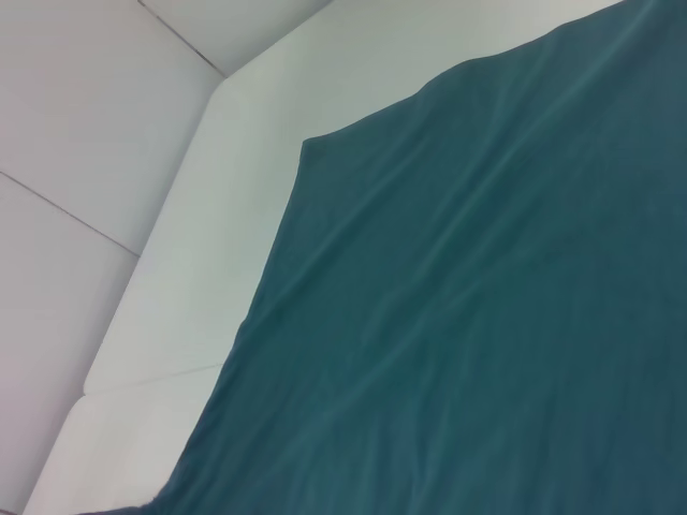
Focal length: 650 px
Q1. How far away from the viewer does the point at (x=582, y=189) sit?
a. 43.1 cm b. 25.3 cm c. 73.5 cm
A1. a

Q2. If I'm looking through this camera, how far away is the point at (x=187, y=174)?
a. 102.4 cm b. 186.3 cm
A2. a

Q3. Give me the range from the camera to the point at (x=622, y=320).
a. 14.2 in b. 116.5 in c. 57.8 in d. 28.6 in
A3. a

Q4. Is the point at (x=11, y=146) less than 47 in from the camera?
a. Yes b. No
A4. a

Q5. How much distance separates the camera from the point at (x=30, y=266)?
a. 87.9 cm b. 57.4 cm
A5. a

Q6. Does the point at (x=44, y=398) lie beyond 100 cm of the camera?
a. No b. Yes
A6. a

